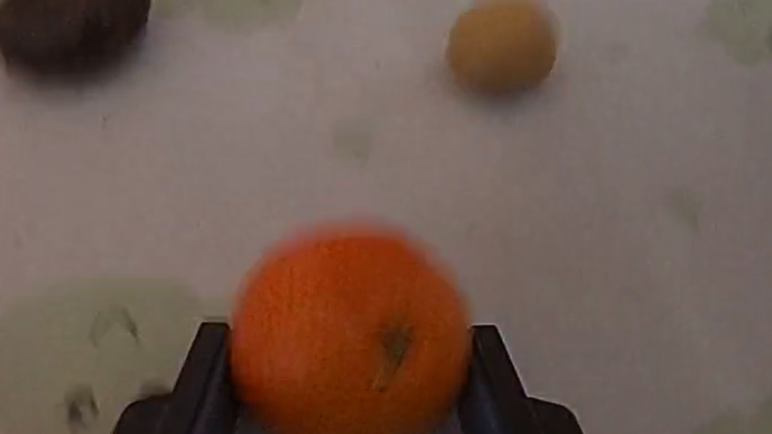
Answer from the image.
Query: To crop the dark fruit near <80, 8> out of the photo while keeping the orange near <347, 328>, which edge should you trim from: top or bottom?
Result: Top.
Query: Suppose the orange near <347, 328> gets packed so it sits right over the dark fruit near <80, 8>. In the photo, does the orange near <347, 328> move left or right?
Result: Left.
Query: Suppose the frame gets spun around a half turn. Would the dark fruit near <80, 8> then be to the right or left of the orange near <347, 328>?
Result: Right.
